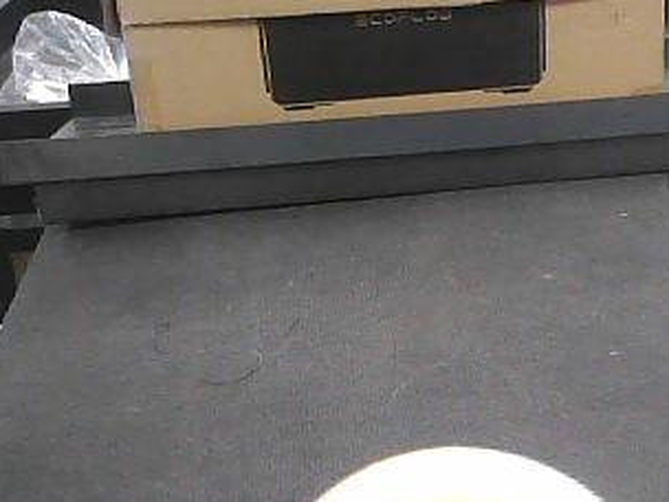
Work out which of the point at (258,494) and the point at (601,64) is closer to the camera.
the point at (258,494)

What distance is there between the point at (579,106) and the point at (258,494)? No need to be exact. Don't use digits.
forty-eight centimetres

Can you tell how far the point at (375,84) is from the camera? No need to be exact. Don't use digits.
ninety-four centimetres

Does the point at (14,119) lie farther from the camera than the point at (370,157)?
yes

how far apart the point at (601,64) and the point at (509,342)
No need to be exact. Don't use digits.
thirty-two centimetres

